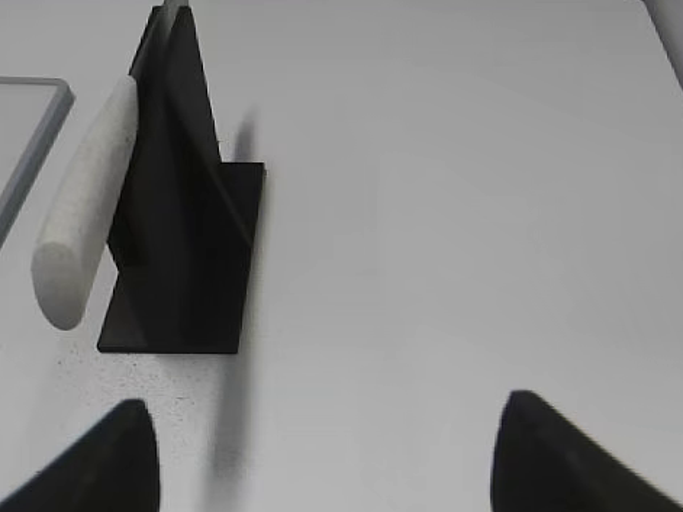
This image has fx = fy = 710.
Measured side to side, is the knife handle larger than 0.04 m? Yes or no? no
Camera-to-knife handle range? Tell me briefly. 0.268 m.
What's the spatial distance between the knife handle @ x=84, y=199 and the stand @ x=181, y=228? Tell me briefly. 0.116 m or so.
